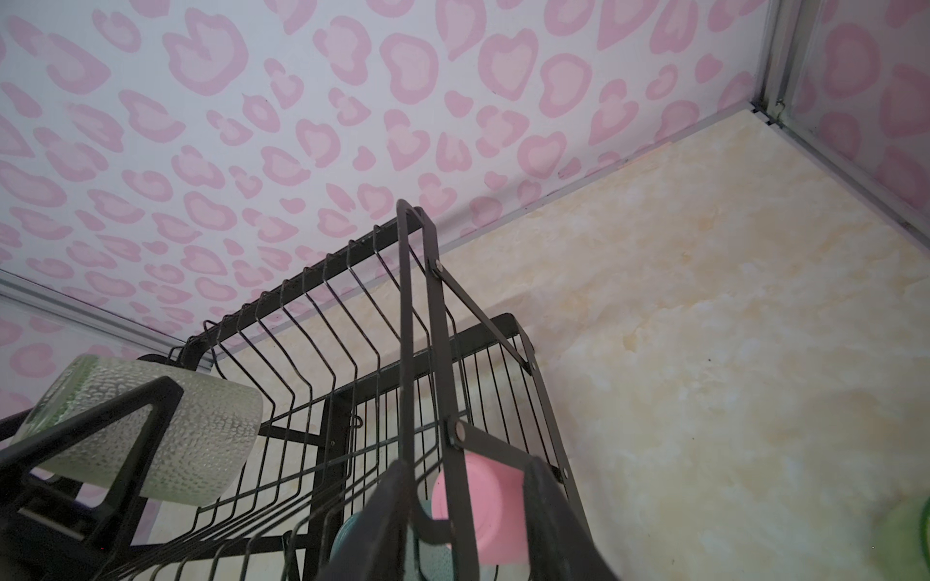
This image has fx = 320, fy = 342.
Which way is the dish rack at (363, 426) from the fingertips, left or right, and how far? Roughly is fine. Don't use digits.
fourteen centimetres to the left
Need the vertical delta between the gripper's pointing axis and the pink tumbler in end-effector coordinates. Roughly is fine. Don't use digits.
thirteen centimetres down
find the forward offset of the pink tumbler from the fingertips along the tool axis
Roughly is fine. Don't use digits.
nine centimetres
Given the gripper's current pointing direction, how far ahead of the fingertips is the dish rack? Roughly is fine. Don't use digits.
twenty-eight centimetres
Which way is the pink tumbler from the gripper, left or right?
right
